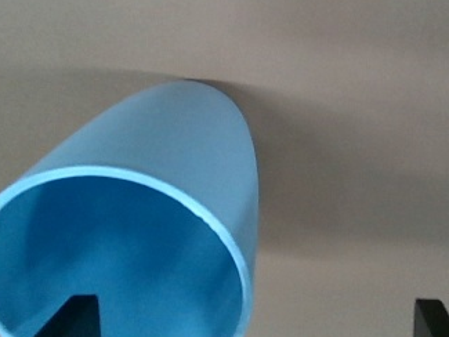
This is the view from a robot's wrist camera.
Prompt: Quick one: lateral offset from the jaws to the light-blue cup?
Response: left by 5.6 cm

Prompt: How far in front of the tool tip does the light-blue cup sit along the approach axis, ignoring sideways offset?
Response: 6.0 cm

Prompt: Does the hand have to go higher or lower in its camera image to point at the light-blue cup?
Response: up

